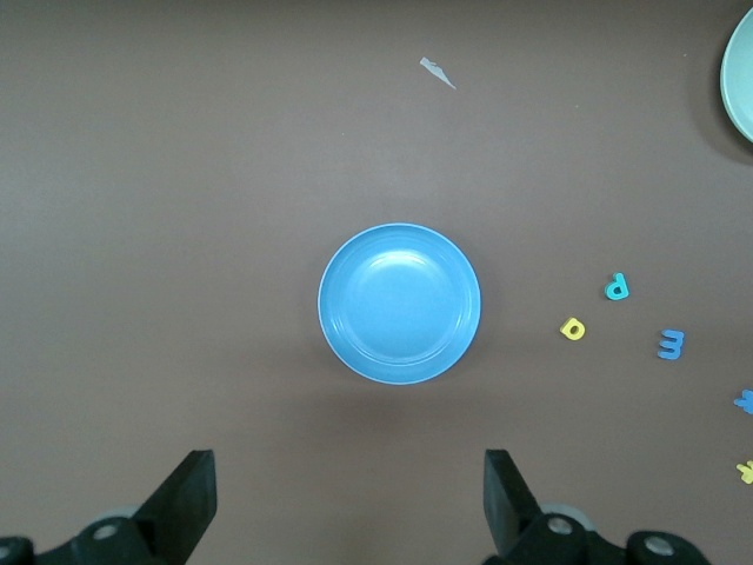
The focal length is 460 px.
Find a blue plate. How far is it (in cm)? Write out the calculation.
Position in the image: (398, 288)
Edge pixels: (319, 304), (479, 304)
Size in the image = 479 − 319 = 160 px
Actual size ≈ 19.5 cm
Depth = focal length × actual size / size in the image = 460 × 19.5 / 160 = 56.1 cm
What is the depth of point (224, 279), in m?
0.58
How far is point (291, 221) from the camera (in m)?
0.57
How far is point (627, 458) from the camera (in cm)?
58.4
